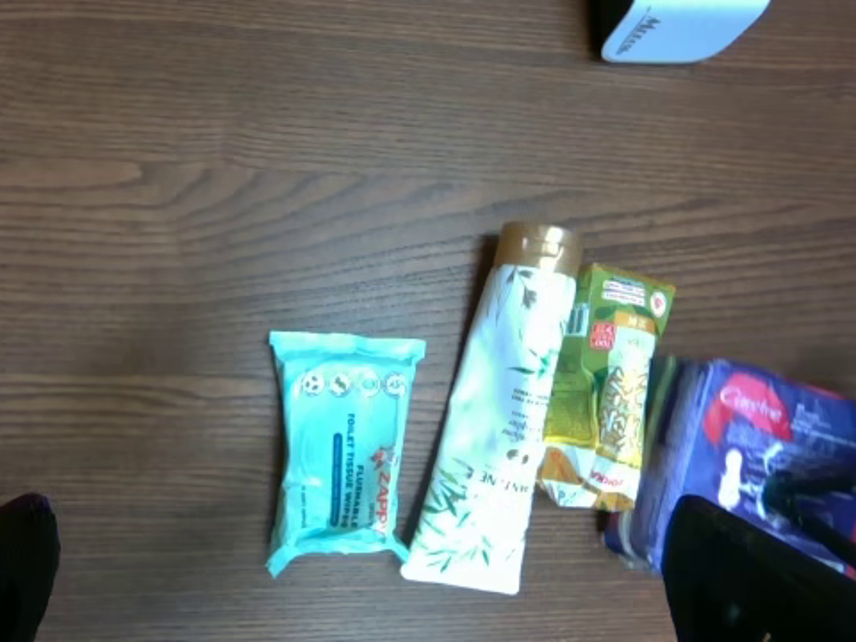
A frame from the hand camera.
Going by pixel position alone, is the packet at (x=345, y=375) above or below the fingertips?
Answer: above
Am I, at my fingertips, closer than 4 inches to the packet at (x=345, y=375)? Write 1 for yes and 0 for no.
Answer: 0
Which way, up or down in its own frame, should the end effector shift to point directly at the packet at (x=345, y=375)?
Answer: down
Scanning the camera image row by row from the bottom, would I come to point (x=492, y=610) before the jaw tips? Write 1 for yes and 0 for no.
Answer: 1
